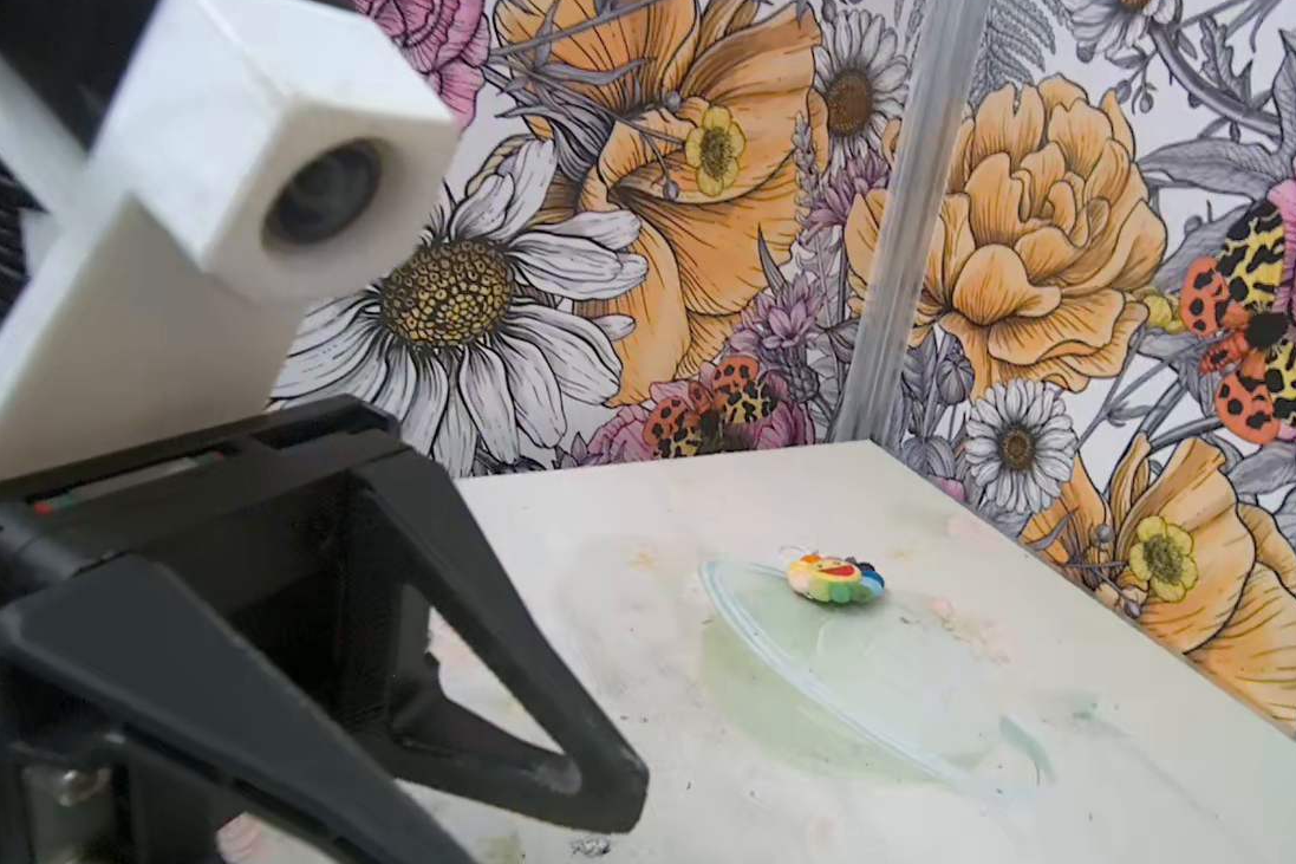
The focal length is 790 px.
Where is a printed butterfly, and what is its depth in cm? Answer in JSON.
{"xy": [1280, 389], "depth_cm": 55.8}
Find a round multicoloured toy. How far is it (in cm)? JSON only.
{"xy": [822, 577], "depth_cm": 57.5}
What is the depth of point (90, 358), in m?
0.12
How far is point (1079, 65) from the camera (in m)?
0.66
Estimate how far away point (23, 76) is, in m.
0.10
